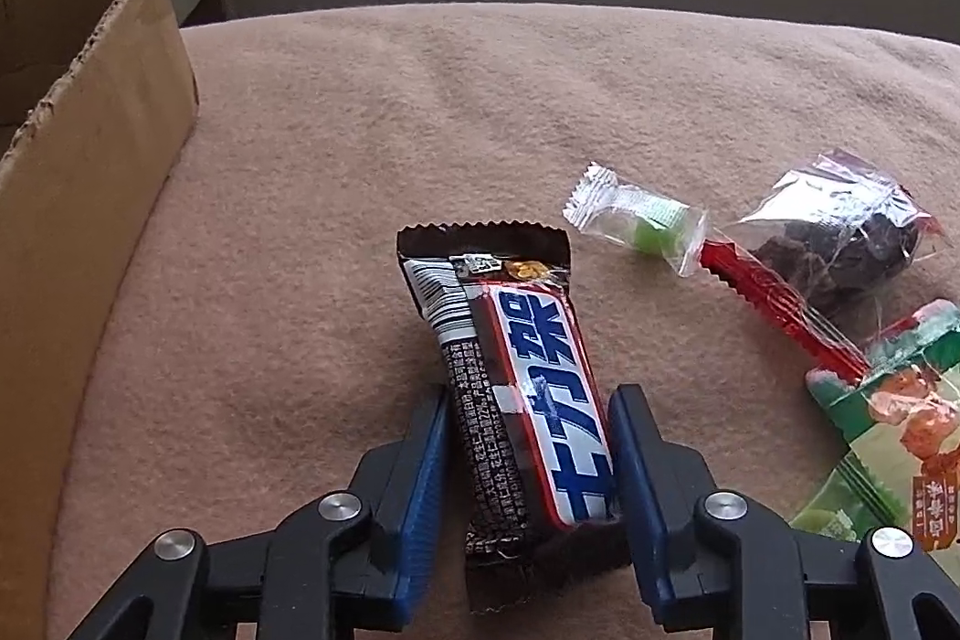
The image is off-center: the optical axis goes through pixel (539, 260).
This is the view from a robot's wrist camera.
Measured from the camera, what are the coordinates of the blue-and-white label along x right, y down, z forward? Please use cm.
[-0.1, 2.5, 10.8]
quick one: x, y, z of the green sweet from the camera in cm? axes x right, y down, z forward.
[3.0, -0.7, 14.6]
